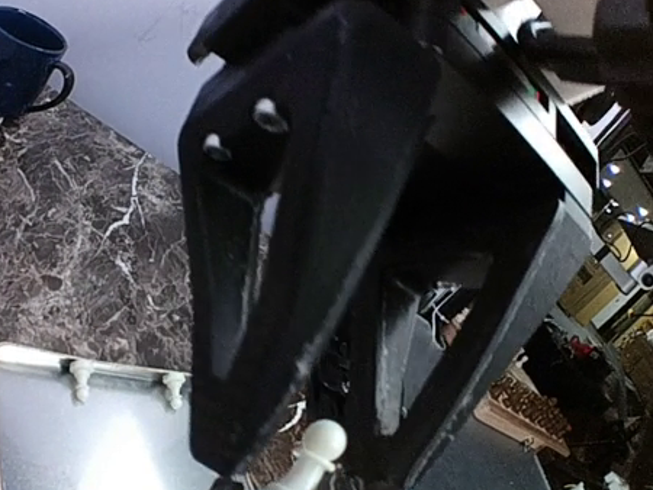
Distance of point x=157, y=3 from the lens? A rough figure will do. The depth is 555 millimetres.
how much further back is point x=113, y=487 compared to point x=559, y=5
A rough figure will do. Estimated 155 millimetres.
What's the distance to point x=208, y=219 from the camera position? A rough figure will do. Close to 100 millimetres.
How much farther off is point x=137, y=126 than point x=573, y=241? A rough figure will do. Point x=137, y=126 is farther by 528 millimetres.
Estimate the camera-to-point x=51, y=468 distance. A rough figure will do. Estimated at 220 millimetres.
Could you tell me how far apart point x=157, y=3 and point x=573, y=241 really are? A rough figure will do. Around 606 millimetres, point to point.
